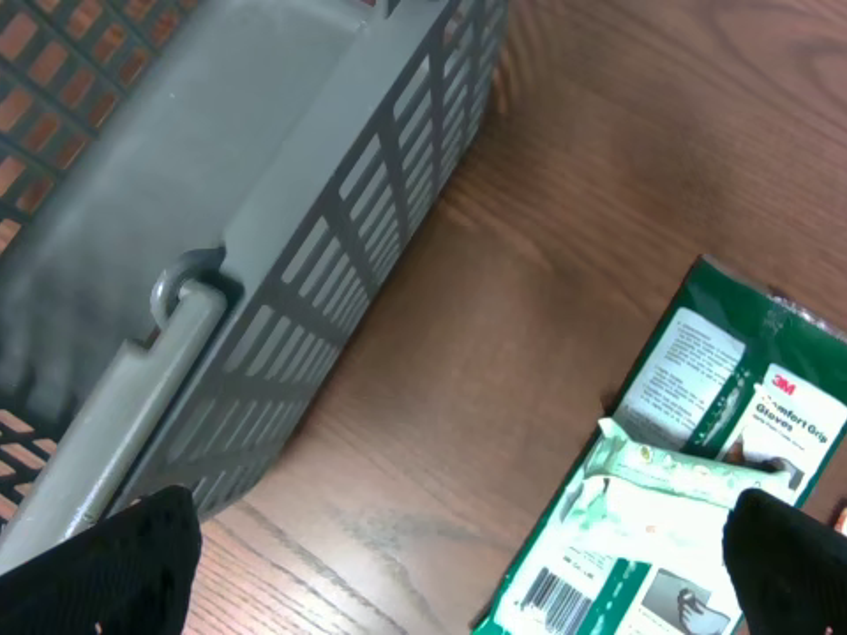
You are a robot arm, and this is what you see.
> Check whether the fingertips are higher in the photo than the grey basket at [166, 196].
no
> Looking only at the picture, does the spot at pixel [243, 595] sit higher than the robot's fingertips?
no
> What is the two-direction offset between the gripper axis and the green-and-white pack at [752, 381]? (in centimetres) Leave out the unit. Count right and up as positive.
19.7, -13.2
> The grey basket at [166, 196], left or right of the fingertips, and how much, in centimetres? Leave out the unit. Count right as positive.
-20.7
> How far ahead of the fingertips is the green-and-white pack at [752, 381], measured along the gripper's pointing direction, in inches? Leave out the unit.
9.9
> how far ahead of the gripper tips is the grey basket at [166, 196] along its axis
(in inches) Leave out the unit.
13.1
